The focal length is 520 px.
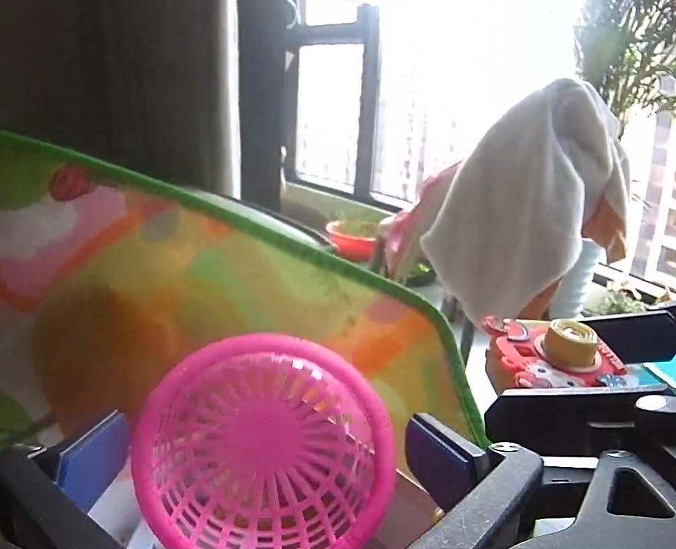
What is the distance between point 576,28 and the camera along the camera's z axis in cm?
167.7

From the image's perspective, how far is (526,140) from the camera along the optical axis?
3.523ft

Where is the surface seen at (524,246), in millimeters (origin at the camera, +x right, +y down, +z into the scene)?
(410, -63, 1093)

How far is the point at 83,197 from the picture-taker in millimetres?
412

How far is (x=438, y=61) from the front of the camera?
2423 mm

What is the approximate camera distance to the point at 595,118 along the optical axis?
1.065m

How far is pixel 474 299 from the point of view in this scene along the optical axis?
1.174 meters

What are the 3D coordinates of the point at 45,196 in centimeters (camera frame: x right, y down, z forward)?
(-25.9, -7.3, 41.0)

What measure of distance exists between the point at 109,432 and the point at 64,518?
1.96 inches

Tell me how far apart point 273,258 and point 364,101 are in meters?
2.511

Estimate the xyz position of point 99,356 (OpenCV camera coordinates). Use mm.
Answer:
(-187, 64, 378)

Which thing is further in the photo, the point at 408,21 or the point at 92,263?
the point at 408,21

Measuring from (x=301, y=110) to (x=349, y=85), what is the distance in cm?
47.9

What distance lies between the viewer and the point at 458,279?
1175mm

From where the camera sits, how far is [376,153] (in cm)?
281.8

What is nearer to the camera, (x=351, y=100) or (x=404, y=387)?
(x=404, y=387)

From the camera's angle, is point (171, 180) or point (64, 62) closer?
point (171, 180)

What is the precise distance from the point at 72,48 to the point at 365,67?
198.7cm

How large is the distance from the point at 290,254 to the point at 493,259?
79.5cm

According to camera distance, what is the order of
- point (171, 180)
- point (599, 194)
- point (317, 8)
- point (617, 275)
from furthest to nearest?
point (317, 8), point (617, 275), point (599, 194), point (171, 180)

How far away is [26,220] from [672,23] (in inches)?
76.78

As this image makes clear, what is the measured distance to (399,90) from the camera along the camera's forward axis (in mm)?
2656

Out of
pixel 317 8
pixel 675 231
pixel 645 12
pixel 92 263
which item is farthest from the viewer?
pixel 317 8
